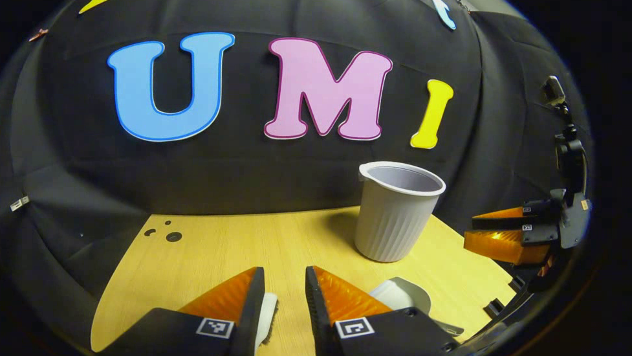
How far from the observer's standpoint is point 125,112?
32.1cm

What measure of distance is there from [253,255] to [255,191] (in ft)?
0.722

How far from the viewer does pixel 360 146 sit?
0.627 metres

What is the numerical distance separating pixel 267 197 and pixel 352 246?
0.315 metres

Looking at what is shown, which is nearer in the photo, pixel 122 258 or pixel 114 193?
pixel 122 258

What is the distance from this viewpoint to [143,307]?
0.245 m

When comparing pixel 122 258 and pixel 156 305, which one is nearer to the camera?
pixel 156 305

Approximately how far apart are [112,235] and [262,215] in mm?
597

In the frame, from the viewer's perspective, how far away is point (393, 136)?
0.600m

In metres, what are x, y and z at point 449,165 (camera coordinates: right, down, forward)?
(0.516, -0.051, 0.675)

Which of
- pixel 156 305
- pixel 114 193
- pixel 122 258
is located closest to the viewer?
pixel 156 305

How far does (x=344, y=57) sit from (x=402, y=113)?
9.94 inches

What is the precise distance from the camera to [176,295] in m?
0.319

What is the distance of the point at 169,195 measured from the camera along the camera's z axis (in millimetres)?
519

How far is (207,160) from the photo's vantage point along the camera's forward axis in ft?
1.648

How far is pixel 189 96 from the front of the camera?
1.248 feet

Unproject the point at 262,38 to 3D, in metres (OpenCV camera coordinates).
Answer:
(-0.110, -0.378, 0.376)
